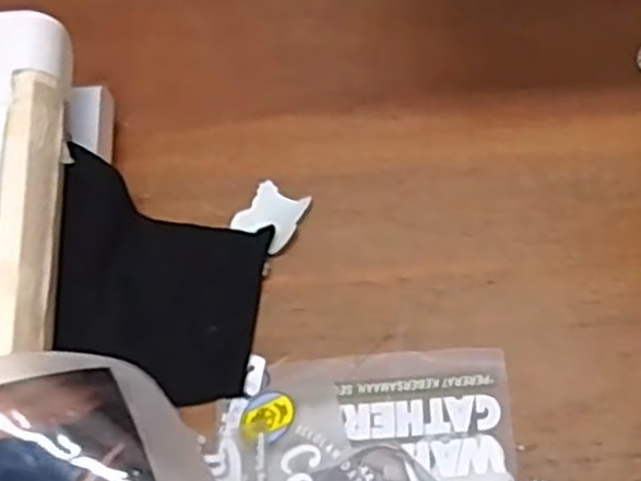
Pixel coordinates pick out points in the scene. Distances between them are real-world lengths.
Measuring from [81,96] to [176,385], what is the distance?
0.309 meters

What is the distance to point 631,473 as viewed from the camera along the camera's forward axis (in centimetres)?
69.7

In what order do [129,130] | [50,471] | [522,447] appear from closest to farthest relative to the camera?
[50,471], [522,447], [129,130]

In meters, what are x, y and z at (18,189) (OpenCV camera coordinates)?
(-0.245, -0.041, 0.709)

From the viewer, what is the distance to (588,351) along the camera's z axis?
74.6 cm

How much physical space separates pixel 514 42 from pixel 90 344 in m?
0.592

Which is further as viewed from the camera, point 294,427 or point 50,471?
point 294,427

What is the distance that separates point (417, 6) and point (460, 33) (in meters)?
0.072

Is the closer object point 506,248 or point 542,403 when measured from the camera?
point 542,403

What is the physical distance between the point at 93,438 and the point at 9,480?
2.5 cm

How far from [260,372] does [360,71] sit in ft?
1.254

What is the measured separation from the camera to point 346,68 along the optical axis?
3.122ft

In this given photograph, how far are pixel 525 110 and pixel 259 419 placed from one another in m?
0.457

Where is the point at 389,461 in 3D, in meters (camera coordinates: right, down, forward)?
(0.065, 0.205, 0.716)

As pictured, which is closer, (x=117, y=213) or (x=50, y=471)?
(x=50, y=471)

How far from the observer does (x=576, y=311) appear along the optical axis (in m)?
0.763

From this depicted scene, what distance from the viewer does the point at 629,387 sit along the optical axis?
2.384 ft

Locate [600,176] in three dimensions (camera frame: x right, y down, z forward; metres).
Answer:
(0.312, -0.072, 0.832)

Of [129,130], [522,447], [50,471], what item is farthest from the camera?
[129,130]

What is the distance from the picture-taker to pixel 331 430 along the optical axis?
719mm

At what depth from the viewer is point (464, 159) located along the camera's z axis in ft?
2.841

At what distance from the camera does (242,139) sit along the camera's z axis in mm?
921

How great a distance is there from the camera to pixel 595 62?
91.2cm
